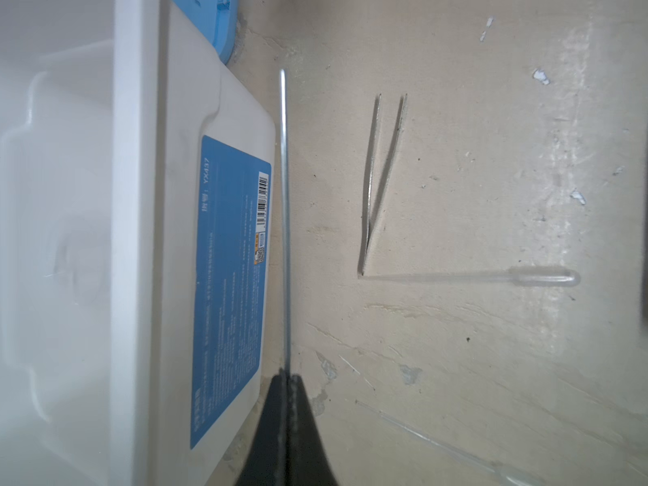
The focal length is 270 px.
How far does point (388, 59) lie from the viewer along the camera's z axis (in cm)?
22.7

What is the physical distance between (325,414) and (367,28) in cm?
26.4

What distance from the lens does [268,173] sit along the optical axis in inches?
9.26

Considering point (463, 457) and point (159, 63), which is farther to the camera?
point (463, 457)

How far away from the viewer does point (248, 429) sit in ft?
0.951

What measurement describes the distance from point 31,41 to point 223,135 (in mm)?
147

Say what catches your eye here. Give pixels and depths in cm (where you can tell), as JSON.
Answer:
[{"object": "thin metal rod", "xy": [284, 219]}, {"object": "clear pipette", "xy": [472, 277]}, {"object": "white bin", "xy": [135, 210], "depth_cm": 9.1}]

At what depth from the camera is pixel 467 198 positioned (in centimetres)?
22.2

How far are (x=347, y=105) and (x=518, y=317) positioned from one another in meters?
0.203

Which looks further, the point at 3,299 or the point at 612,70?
the point at 3,299

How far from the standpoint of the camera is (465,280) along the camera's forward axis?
22.6cm

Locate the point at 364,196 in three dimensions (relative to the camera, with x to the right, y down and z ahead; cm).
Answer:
(3.2, -3.8, 24.1)

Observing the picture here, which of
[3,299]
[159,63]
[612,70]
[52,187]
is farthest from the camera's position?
[52,187]

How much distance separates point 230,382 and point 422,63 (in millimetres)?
278

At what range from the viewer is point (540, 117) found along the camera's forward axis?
20.7 centimetres

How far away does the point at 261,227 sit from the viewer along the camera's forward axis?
0.233 metres

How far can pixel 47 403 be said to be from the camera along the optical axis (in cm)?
24.2

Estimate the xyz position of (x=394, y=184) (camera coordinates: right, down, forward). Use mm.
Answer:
(56, -46, 234)
